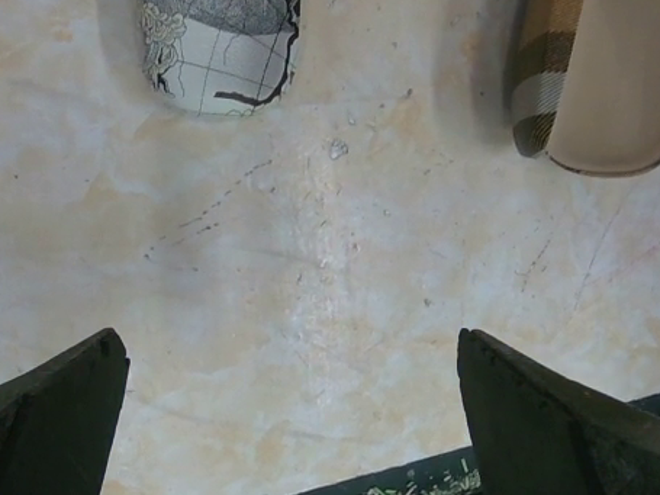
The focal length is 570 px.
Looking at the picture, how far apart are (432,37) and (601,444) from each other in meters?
0.23

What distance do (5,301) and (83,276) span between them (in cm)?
3.1

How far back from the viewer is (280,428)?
0.27 m

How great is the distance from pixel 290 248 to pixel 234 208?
3.2 cm

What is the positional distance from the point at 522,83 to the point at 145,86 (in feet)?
0.52

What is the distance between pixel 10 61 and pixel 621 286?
33.2 cm

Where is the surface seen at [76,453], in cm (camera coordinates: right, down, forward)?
(-5.2, 4.2, 11.0)

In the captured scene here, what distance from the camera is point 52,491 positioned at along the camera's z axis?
0.10 meters

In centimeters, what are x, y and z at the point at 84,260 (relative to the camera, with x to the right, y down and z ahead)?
(-9.9, 0.5, 22.2)

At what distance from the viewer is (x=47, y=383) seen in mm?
101

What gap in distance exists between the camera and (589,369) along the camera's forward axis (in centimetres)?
34.0

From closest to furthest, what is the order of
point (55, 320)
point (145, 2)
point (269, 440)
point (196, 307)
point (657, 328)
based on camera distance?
1. point (145, 2)
2. point (55, 320)
3. point (196, 307)
4. point (269, 440)
5. point (657, 328)

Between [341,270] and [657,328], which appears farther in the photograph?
[657,328]

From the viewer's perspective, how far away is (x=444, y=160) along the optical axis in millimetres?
283

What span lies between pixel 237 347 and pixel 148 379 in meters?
0.04

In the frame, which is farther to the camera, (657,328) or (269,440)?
(657,328)

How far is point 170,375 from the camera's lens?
242mm

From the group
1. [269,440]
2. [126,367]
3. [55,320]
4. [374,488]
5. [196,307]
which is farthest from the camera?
[374,488]

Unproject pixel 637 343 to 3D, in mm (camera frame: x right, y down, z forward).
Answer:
(186, 58, 352)

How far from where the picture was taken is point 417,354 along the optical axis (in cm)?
29.1

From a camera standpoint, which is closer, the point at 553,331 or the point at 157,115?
the point at 157,115

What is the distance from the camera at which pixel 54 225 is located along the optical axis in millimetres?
216

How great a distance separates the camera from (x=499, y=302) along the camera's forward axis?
1.009 ft
